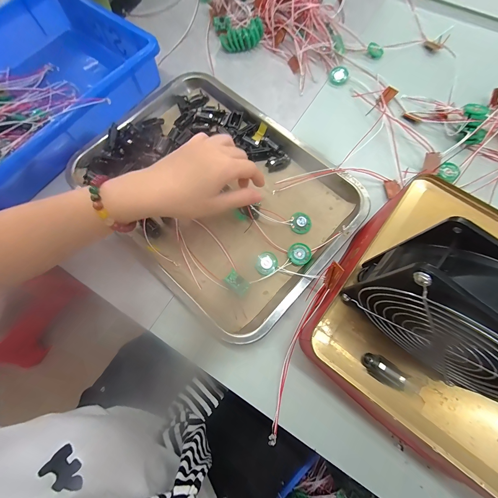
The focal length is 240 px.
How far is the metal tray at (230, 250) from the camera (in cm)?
33.1
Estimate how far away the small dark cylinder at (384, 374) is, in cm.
20.9
